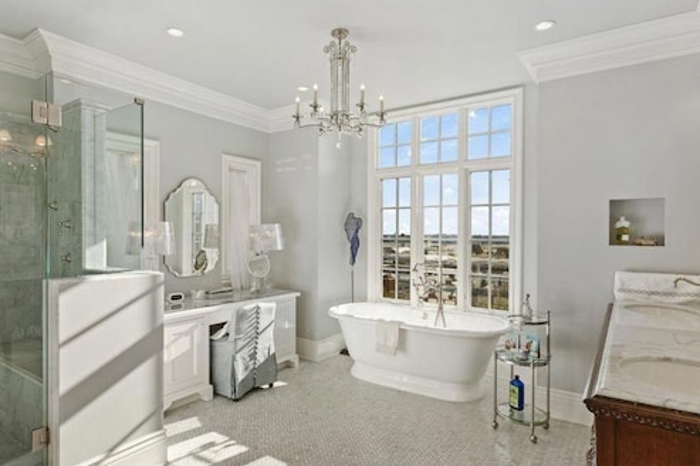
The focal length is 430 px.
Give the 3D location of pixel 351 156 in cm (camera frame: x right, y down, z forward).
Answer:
(1, -94, 533)

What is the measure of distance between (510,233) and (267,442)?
9.66 feet

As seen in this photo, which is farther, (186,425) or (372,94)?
(372,94)

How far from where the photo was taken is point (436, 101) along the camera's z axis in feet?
15.3

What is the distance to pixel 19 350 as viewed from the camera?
2.45m

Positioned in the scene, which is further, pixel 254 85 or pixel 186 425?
pixel 254 85

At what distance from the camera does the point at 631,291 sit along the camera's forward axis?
120 inches

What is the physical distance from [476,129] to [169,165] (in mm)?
3110

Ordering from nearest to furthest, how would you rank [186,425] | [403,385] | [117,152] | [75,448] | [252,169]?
[75,448], [117,152], [186,425], [403,385], [252,169]

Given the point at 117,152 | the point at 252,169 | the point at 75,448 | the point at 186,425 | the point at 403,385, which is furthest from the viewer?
the point at 252,169

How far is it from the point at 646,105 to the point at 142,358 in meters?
3.79

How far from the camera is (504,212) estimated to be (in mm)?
4392

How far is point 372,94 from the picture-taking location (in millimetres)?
4417

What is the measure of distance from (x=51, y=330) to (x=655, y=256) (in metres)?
3.84

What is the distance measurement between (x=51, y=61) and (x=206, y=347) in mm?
2492

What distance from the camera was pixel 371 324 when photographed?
399 centimetres

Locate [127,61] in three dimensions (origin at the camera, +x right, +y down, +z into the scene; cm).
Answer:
(-185, -141, 349)

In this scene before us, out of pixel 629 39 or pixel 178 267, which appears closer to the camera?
pixel 629 39

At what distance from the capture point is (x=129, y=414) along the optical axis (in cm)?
241

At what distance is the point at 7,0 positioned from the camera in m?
2.54

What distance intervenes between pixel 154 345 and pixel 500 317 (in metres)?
3.19

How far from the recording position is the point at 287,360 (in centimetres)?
446

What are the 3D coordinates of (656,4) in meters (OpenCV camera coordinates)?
(1.89, -1.41, 2.78)
